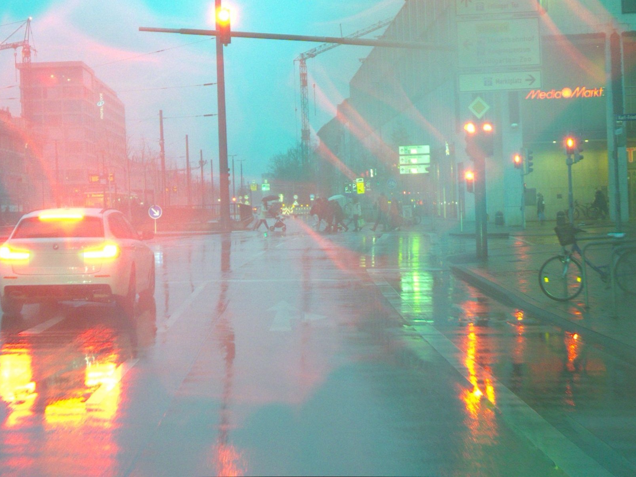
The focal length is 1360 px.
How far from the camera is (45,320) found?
59.8 feet

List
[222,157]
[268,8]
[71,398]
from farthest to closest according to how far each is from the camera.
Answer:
[222,157] → [268,8] → [71,398]

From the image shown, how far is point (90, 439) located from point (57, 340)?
1385 mm

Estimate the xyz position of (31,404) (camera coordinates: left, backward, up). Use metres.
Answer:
(3.84, -18.20, -2.21)

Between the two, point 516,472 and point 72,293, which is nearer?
point 72,293

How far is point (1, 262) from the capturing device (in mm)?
18175

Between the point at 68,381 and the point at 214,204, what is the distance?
44.1 m

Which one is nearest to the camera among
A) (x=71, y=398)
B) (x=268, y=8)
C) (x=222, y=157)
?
(x=71, y=398)

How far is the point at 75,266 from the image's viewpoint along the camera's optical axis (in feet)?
60.0

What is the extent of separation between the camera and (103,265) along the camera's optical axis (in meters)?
18.4

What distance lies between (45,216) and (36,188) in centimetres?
56

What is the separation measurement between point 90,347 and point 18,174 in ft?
8.19

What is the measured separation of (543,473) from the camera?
3299 cm

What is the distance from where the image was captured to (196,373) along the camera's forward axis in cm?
1854

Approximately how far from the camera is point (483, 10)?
1291 inches

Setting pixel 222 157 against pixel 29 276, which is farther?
pixel 222 157

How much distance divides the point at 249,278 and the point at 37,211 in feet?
145

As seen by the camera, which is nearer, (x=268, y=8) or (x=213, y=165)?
(x=268, y=8)

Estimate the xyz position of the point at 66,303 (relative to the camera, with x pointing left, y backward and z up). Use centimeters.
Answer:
(340, -1837, -87)

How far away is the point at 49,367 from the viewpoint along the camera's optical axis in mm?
18264

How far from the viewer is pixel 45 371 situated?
18.3m

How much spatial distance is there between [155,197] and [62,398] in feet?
145

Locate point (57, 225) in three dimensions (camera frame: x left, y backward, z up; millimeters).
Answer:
(3511, -18311, 172)
